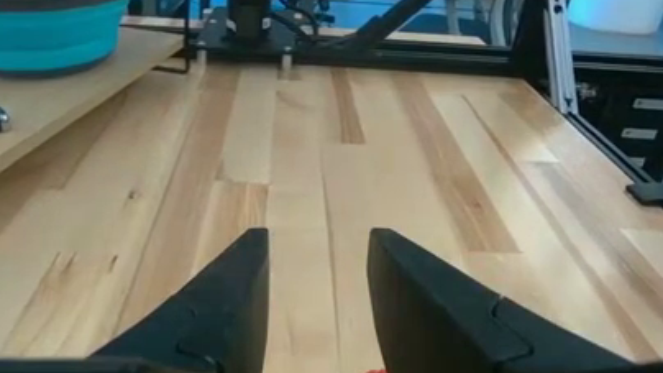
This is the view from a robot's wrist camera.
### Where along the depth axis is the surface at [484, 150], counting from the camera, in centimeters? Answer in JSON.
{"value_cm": 51.9}

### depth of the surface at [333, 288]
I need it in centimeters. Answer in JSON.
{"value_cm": 33.1}

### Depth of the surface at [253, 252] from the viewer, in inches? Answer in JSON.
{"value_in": 3.5}

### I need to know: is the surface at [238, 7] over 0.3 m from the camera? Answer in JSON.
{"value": true}

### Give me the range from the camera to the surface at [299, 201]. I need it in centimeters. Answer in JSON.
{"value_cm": 41.0}

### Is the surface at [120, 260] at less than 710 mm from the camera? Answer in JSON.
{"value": true}

